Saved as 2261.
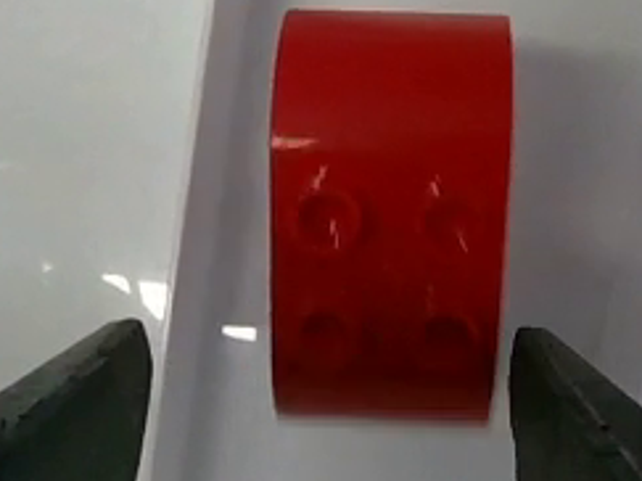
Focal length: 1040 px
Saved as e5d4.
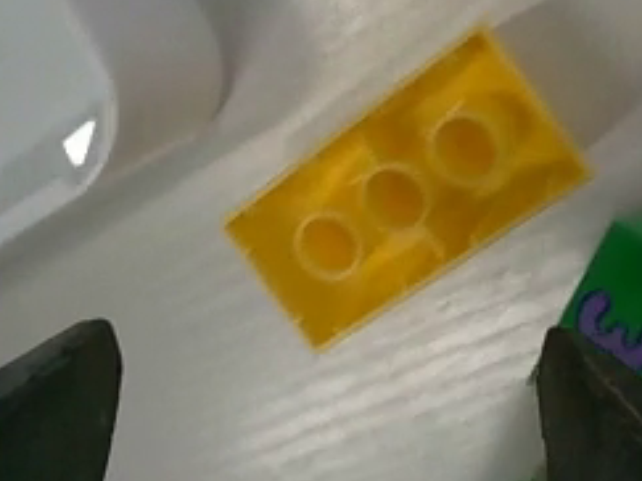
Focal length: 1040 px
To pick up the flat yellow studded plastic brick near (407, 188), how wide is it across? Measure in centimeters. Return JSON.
{"answer_cm": 3.0}
